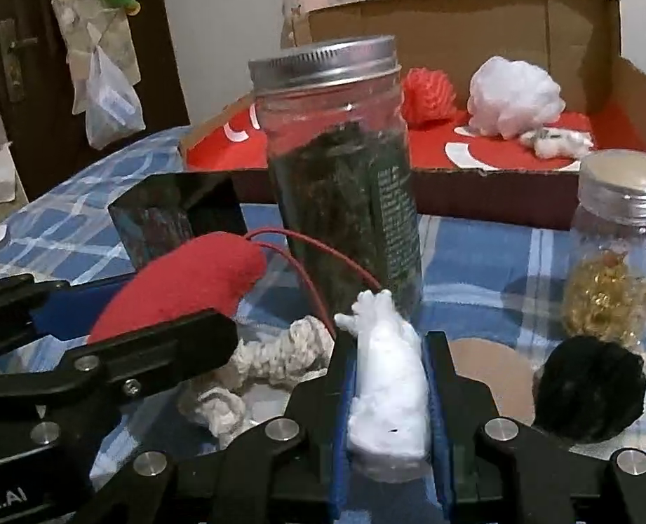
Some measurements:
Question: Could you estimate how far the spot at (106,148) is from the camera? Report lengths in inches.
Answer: About 53.0 in from the camera.

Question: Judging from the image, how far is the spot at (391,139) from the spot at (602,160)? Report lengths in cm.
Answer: Around 8.1 cm.

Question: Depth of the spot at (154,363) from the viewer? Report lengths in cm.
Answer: The camera is 10.7 cm from the spot at (154,363).

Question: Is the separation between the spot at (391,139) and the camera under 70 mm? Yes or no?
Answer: No

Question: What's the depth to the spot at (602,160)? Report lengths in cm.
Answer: Roughly 13.4 cm.

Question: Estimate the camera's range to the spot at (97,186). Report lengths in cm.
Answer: The depth is 48.5 cm.

